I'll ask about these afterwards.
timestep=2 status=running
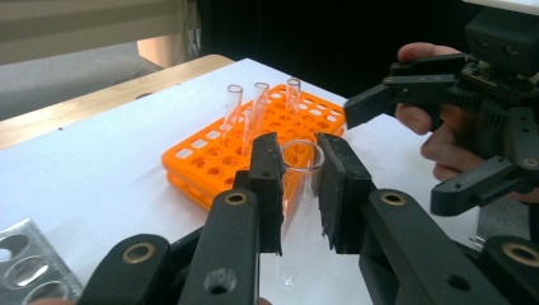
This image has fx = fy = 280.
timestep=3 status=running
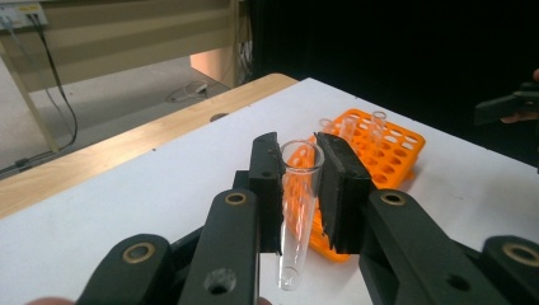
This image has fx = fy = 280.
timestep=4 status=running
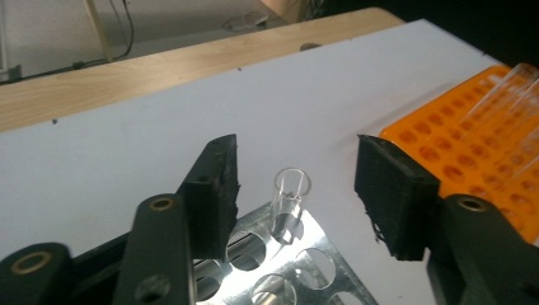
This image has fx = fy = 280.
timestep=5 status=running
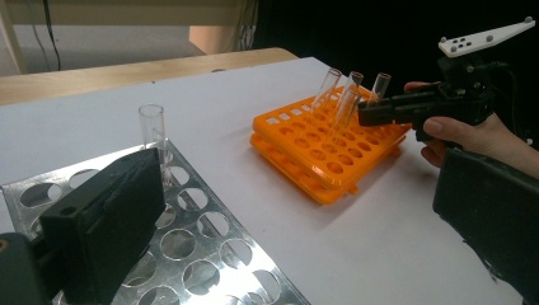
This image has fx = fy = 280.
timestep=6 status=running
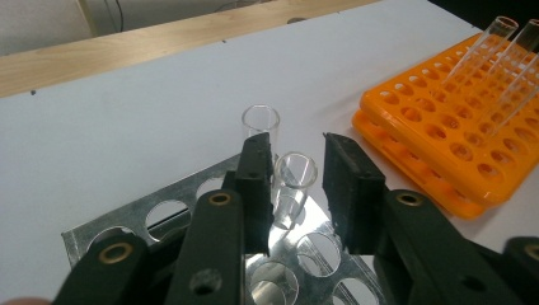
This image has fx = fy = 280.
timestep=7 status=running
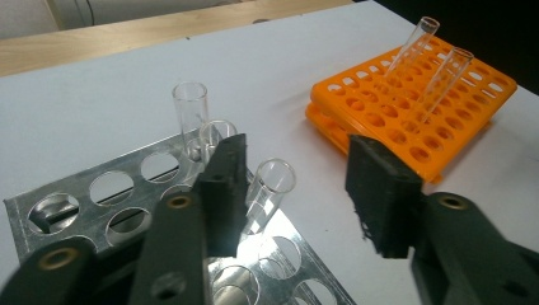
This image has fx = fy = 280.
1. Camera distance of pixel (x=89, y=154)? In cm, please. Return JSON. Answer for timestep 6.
{"answer_cm": 21.6}
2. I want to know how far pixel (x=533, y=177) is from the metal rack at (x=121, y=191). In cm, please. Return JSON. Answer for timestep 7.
{"answer_cm": 38.9}
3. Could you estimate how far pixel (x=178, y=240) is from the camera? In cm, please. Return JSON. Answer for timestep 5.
{"answer_cm": 15.4}
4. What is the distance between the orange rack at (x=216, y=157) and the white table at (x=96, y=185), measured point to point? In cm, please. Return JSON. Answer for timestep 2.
{"answer_cm": 14.0}
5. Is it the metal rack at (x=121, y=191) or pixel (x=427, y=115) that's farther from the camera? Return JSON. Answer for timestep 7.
{"answer": "pixel (x=427, y=115)"}
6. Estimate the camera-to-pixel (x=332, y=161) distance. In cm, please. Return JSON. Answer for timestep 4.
{"answer_cm": 26.6}
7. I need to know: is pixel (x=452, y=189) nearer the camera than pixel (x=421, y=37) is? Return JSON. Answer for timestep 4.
{"answer": true}
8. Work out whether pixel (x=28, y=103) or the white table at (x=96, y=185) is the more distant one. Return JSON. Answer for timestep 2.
{"answer": "pixel (x=28, y=103)"}
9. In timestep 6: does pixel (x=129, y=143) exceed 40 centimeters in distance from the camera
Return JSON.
{"answer": false}
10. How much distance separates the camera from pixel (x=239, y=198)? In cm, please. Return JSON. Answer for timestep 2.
{"answer_cm": 7.5}
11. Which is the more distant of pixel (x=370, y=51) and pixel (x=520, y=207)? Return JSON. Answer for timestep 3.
{"answer": "pixel (x=370, y=51)"}
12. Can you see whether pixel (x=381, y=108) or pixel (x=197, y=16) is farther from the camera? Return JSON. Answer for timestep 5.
{"answer": "pixel (x=197, y=16)"}
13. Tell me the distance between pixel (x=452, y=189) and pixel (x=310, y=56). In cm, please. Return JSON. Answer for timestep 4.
{"answer_cm": 25.4}
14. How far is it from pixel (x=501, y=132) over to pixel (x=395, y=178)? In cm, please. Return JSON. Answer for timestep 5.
{"answer_cm": 12.5}
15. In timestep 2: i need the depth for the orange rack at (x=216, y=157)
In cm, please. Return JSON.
{"answer_cm": 28.8}
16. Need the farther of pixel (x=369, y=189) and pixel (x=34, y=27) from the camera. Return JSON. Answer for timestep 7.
{"answer": "pixel (x=34, y=27)"}
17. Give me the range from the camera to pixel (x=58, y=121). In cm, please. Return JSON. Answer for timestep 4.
{"answer_cm": 25.5}
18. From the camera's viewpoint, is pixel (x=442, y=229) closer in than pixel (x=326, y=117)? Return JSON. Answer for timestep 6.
{"answer": true}
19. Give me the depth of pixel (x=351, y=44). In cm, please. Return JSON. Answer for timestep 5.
{"answer_cm": 124.3}
